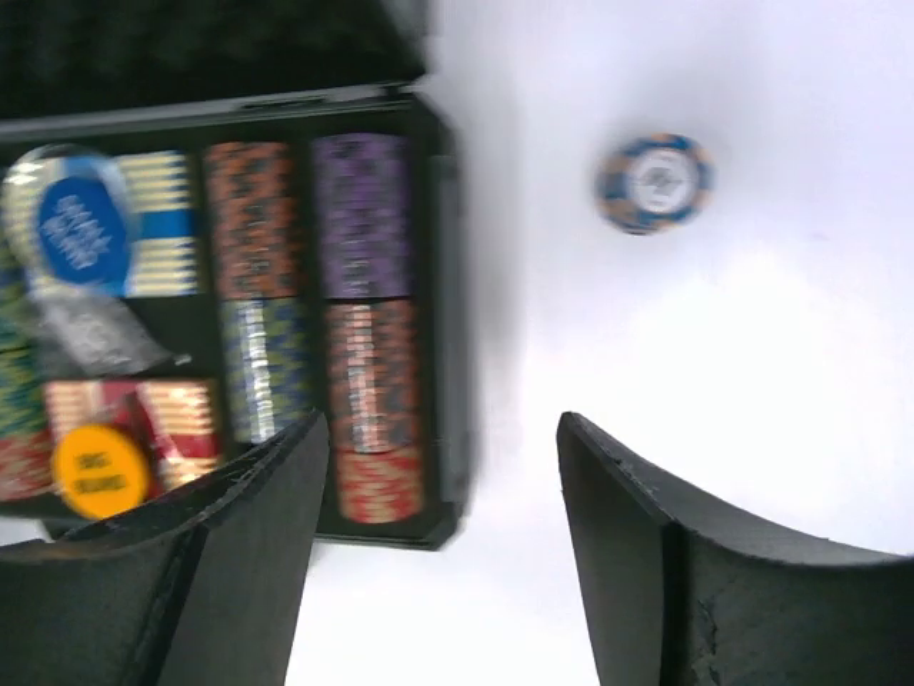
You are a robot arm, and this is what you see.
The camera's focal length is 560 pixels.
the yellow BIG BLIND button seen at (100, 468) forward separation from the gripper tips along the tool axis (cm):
4.9
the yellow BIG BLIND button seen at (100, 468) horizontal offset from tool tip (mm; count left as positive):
169
